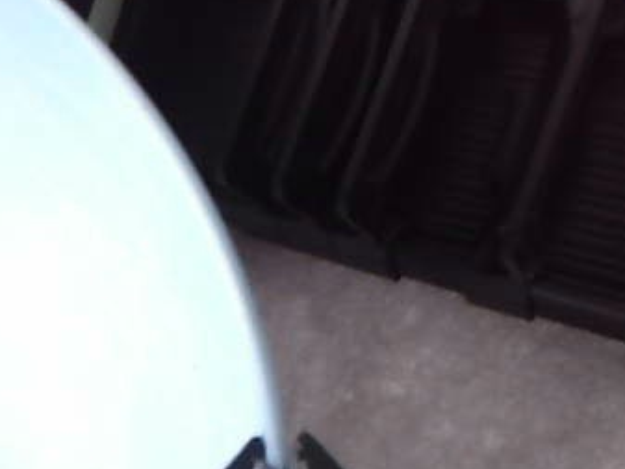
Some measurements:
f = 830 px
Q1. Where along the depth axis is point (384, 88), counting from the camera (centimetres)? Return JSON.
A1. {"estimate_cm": 25.3}

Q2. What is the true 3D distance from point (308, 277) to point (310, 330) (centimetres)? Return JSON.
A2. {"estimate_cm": 2.2}

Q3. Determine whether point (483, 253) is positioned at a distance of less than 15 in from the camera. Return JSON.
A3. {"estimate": true}

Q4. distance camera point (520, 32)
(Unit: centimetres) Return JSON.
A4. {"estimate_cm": 31.7}

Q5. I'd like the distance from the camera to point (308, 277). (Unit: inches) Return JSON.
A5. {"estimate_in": 13.3}

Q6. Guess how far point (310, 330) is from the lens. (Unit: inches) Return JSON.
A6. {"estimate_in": 13.1}

